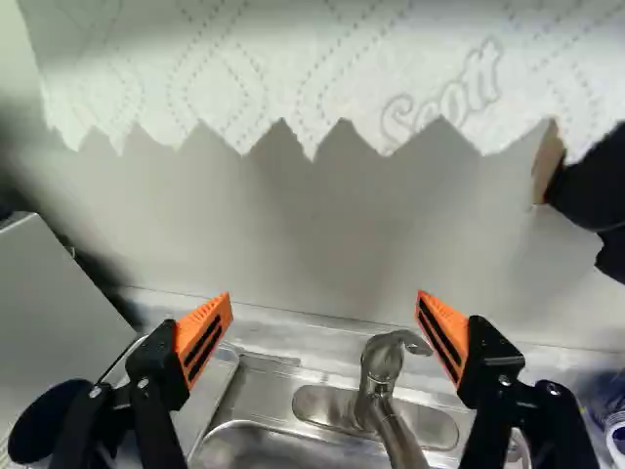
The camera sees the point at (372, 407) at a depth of 28.1 cm.
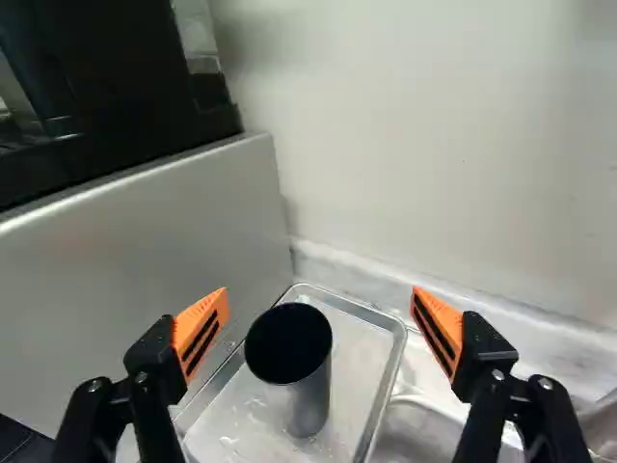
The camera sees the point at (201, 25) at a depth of 25.5 cm.
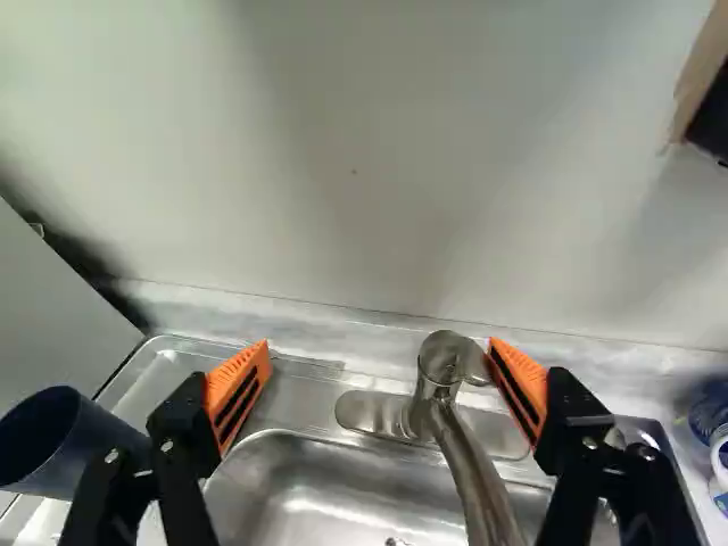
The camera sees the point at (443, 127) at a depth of 21.4 cm.
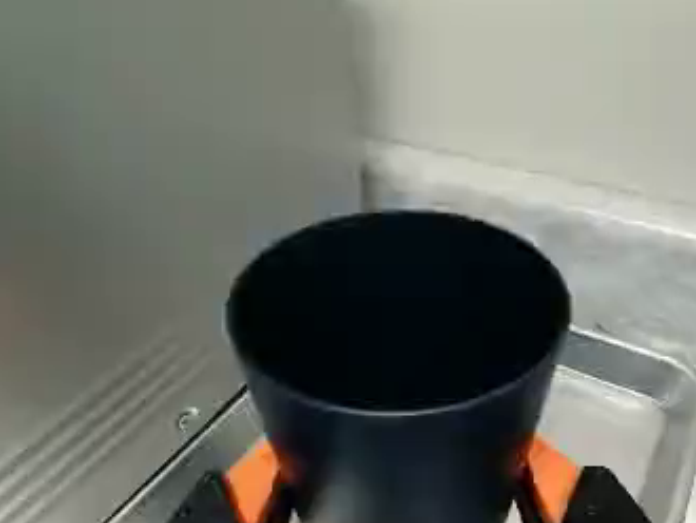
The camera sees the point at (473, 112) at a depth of 34.6 cm.
